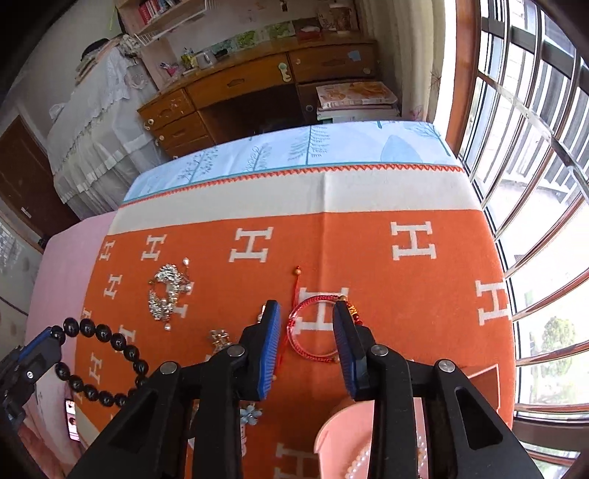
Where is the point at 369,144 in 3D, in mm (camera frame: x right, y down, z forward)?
(96, -160, 292)

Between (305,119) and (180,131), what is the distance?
26.20 inches

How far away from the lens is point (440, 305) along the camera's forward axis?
0.568 feet

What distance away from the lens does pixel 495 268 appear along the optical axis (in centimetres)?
17.1

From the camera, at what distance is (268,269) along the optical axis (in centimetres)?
22.8

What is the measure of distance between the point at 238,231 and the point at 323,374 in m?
0.183

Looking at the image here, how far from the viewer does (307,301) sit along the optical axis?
0.665 ft

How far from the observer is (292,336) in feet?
0.614

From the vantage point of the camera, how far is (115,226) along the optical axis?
354 millimetres

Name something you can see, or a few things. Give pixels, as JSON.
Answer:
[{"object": "red cord bracelet", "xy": [313, 332]}]

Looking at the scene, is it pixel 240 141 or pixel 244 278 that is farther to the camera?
pixel 240 141

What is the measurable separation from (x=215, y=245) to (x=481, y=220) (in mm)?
318

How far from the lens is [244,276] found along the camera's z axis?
0.755 ft

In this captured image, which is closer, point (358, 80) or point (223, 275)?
point (223, 275)

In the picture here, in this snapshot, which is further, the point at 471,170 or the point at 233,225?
the point at 471,170

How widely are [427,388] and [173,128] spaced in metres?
1.337

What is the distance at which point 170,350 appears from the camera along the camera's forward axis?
206 mm

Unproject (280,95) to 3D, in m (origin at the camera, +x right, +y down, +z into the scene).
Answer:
(-0.108, -0.715, 0.832)
